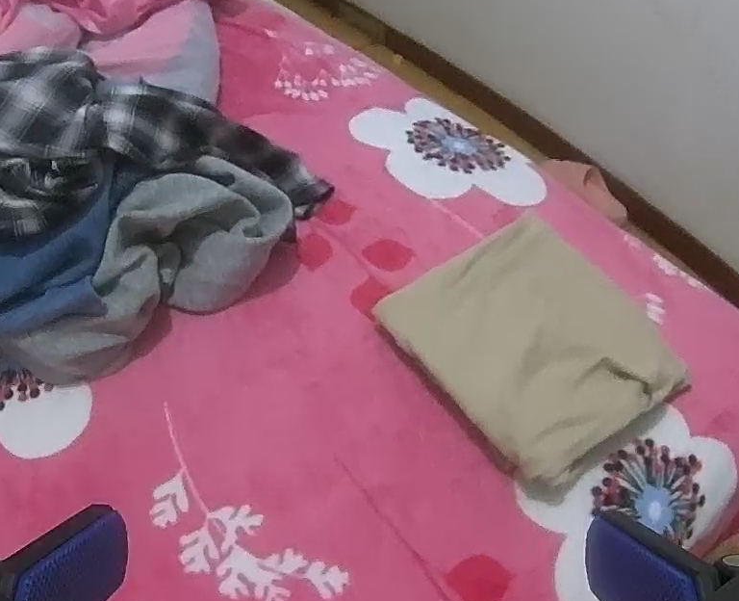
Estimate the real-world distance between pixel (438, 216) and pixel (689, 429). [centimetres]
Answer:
Roughly 36.0 cm
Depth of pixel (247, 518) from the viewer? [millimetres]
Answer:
Roughly 545 mm
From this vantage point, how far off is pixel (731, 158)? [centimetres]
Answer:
Roughly 131.5 cm
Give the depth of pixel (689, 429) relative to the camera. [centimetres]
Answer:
Roughly 61.8 cm
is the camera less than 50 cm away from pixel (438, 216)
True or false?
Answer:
False
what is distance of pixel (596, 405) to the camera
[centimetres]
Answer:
Roughly 58.3 cm
